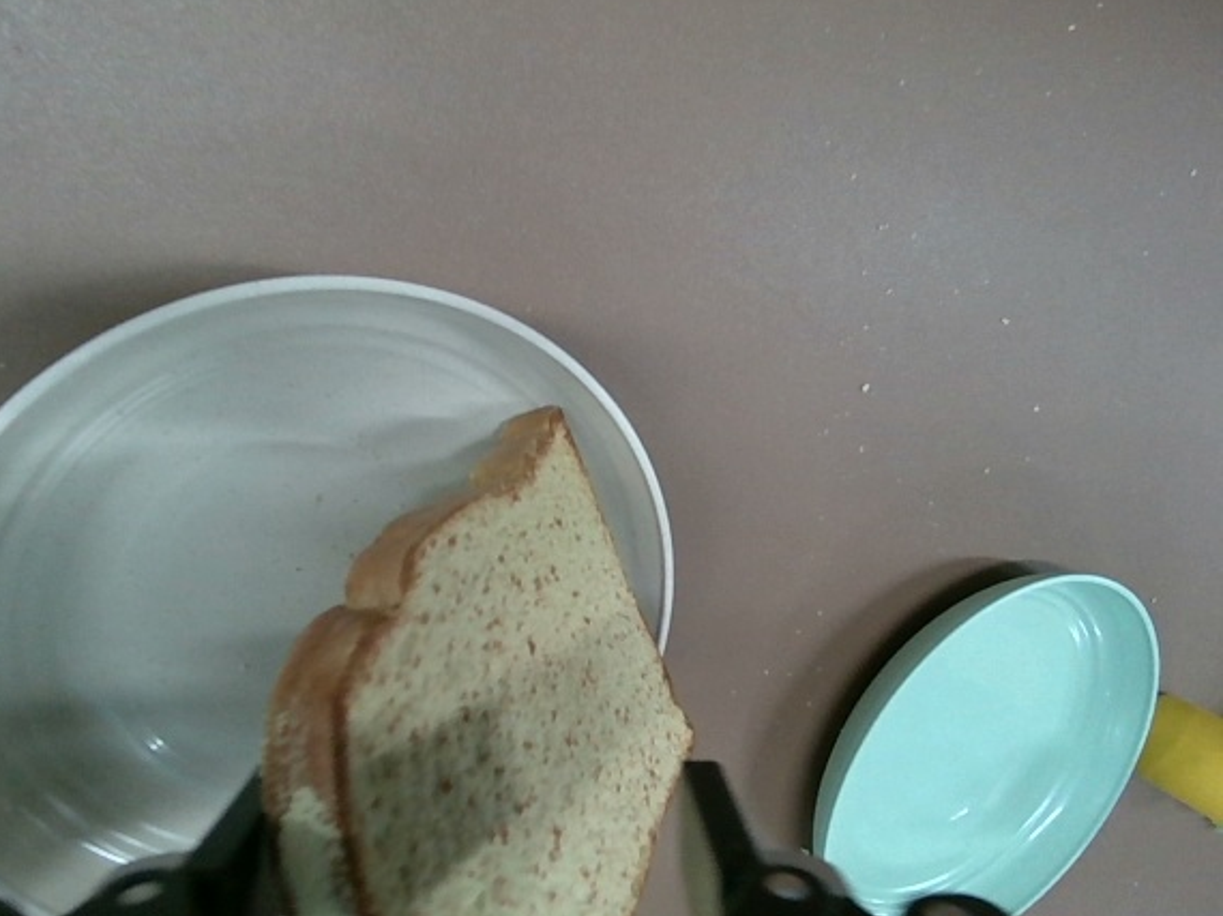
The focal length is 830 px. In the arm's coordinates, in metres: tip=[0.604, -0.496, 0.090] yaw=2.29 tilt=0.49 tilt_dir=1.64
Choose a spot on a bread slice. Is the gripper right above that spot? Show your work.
Bread slice: pixel (477, 747)
Spot straight below the gripper: (491, 793)
Offset right in the image ≈ -0.008 m
Offset up in the image ≈ 0.028 m
Image right, in the arm's axes = (cos(yaw), sin(yaw)) = (cos(2.29), sin(2.29)) = (-0.659, 0.752)
Image up, in the arm's axes = (-sin(yaw), cos(yaw)) = (-0.752, -0.659)
Move = offset right × image right + offset up × image up = -0.008 × (-0.659, 0.752) + 0.028 × (-0.752, -0.659) = (-0.016, -0.024) m
Goal = tip + move = (0.604, -0.496) + (-0.016, -0.024) = (0.588, -0.520) m
Length of the move = √((-0.016)² + (-0.024)²) = 0.029 m
Lined up (within 0.02 m)? 0.029 ≥ 0.02, so no
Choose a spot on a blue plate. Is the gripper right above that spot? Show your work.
Blue plate: pixel (981, 760)
Spot straight below the gripper: (491, 793)
Offset right in the image ≈ 0.276 m
Offset up in the image ≈ -0.157 m, ignoring height (the point only appears above the landing spot because of the viewpoint)
Image right, in the arm's axes = (cos(yaw), sin(yaw)) = (cos(2.29), sin(2.29)) = (-0.659, 0.752)
Image up, in the arm's axes = (-sin(yaw), cos(yaw)) = (-0.752, -0.659)
Move = offset right × image right + offset up × image up = 0.276 × (-0.659, 0.752) + (-0.157) × (-0.752, -0.659) = (-0.064, 0.311) m
Goal = tip + move = (0.604, -0.496) + (-0.064, 0.311) = (0.540, -0.185) m
Length of the move = √((-0.064)² + 0.311²) = 0.318 m
Lined up (within 0.02 m)? 0.318 ≥ 0.02, so no
